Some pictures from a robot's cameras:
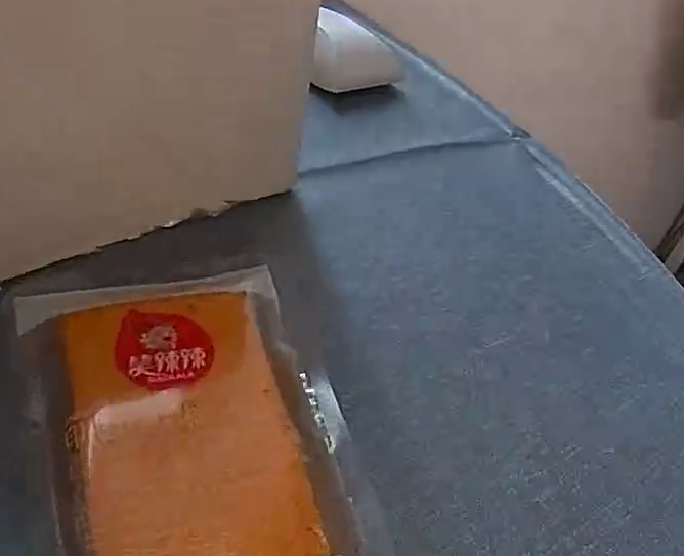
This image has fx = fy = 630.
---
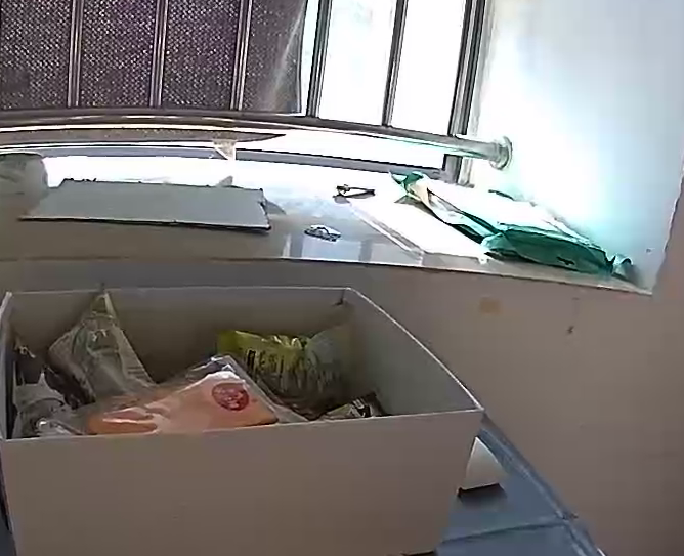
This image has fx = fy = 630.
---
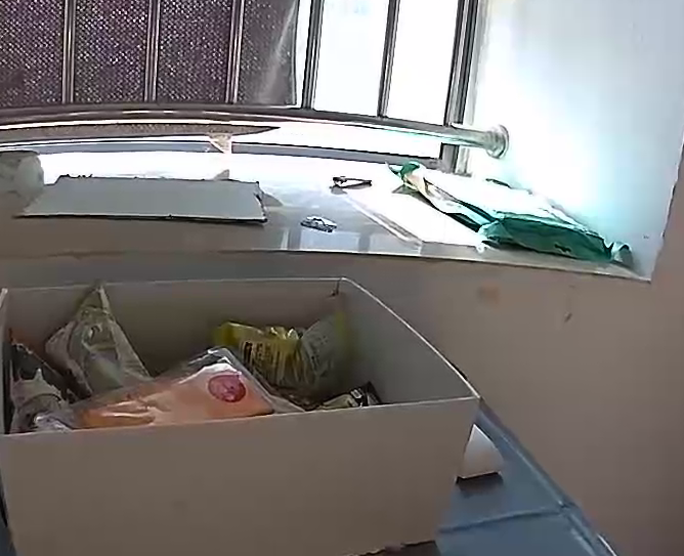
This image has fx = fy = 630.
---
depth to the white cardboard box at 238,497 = 0.332 metres
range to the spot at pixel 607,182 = 0.870 metres
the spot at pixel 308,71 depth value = 0.997 metres
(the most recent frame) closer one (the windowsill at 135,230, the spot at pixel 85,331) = the spot at pixel 85,331
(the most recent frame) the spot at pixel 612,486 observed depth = 0.926 metres
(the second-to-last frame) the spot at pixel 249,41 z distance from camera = 0.948 metres
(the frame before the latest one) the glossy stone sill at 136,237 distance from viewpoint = 0.610 metres
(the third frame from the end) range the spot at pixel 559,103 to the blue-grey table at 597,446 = 0.665 metres
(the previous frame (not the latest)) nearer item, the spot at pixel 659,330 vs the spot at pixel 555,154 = the spot at pixel 659,330
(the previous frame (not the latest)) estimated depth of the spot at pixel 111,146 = 1.023 metres
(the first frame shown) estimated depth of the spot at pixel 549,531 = 0.159 metres
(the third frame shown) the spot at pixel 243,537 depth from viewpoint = 0.345 metres
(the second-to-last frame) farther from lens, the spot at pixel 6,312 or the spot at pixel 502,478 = the spot at pixel 502,478
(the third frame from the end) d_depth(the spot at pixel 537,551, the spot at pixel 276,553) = 0.028 metres
